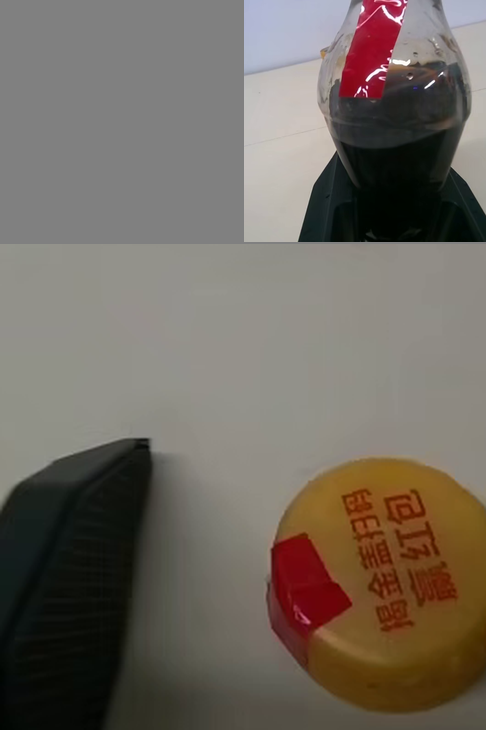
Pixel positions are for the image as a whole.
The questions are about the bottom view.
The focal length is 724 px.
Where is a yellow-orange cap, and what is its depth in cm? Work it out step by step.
Position in the image: (393, 582)
Opposite edges: (377, 709), (399, 459)
Apparent size = sqrt((399 - 377)**2 + (709 - 459)**2) = 251 px
True size ~ 3.1 cm
Depth = focal length * true size / apparent size = 724 * 3.1 / 251 = 8.9 cm
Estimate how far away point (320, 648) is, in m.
0.083
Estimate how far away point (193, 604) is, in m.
0.097
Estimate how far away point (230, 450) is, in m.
0.111
